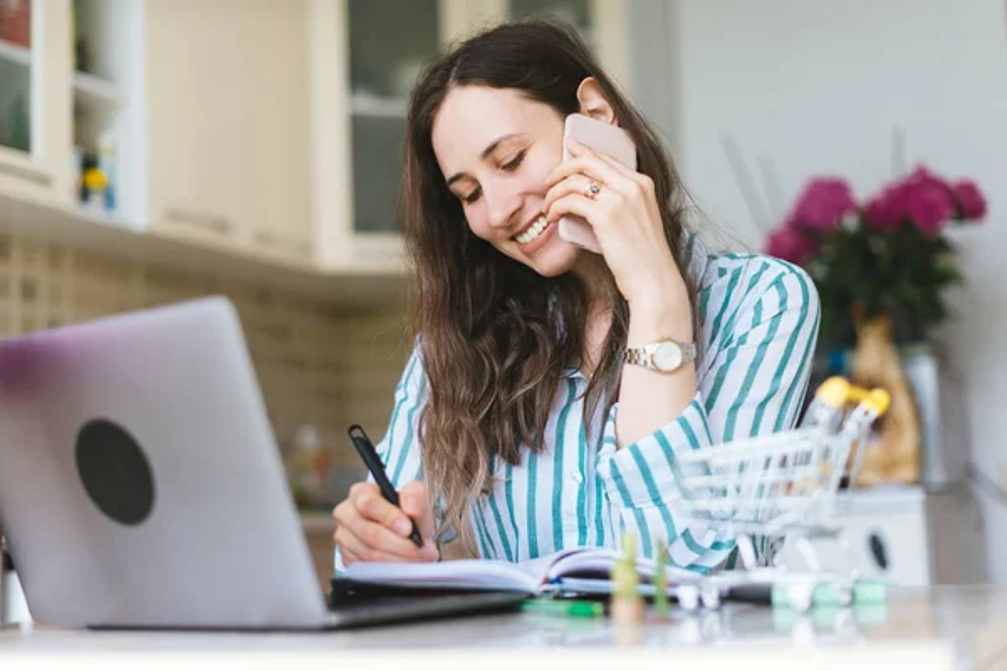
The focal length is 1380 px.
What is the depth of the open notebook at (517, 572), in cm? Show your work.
Edge pixels: (333, 579), (674, 567)
Physical size across the line of sight ≈ 23.2 cm
Size in pixels = √((674 − 333)² + (579 − 567)²) = 341 px
Distance from the camera = focal length × physical size / size in pixels = 1380 × 23.2 / 341 = 93.9 cm
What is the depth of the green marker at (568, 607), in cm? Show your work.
Edge pixels: (522, 605), (604, 610)
Physical size across the line of sight ≈ 5.2 cm
Size in pixels = √((604 − 522)² + (610 − 605)²) = 82 px
Distance from the camera = focal length × physical size / size in pixels = 1380 × 5.2 / 82 = 87.5 cm
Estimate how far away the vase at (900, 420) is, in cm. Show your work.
Edge pixels: (881, 314), (891, 485)
Physical size across the line of sight ≈ 35.5 cm
Size in pixels = √((891 − 881)² + (485 − 314)²) = 171 px
Distance from the camera = focal length × physical size / size in pixels = 1380 × 35.5 / 171 = 286.5 cm
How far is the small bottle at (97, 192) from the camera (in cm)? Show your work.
Edge pixels: (96, 166), (96, 211)
Physical size across the line of sight ≈ 8.8 cm
Size in pixels = 211 − 166 = 45 px
Distance from the camera = focal length × physical size / size in pixels = 1380 × 8.8 / 45 = 269.9 cm
